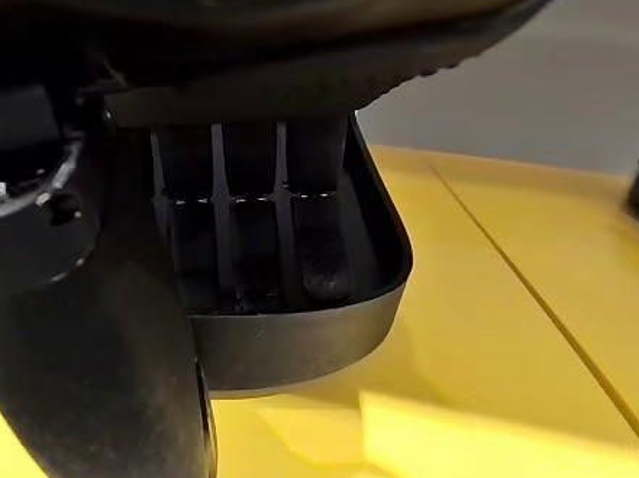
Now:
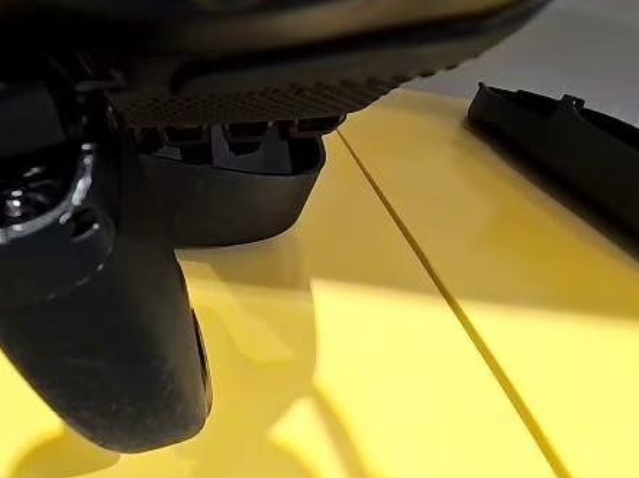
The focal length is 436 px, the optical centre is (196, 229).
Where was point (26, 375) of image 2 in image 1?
on the gripper
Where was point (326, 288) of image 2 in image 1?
[510, 437]
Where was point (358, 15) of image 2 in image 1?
on the gripper
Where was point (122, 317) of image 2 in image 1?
on the gripper
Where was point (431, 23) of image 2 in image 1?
on the gripper
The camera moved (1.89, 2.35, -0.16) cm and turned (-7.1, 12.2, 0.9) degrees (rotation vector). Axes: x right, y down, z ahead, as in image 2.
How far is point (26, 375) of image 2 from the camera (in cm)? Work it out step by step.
In image 1: it moves with the camera, so can't triangulate
Depth ≈ 7.0 cm
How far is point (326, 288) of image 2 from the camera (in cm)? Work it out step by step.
In image 1: (510, 437)
Lens distortion: small
Corrected for the turn = (510, 437) rotated by (7.1, -12.2, -0.9) degrees = (378, 352)
Parallax in y = 352 − 288 = 64 px
Pixels from centre = 352 − 229 = 123 px
Depth = (focal length × move down − pixels from centre × move ahead) ÷ parallax = (436 × 2.35 − 123 × (-0.16)) ÷ 64 = (1024.6 − (-19.68)) ÷ 64 = 1044.28 ÷ 64 = 16.3 cm
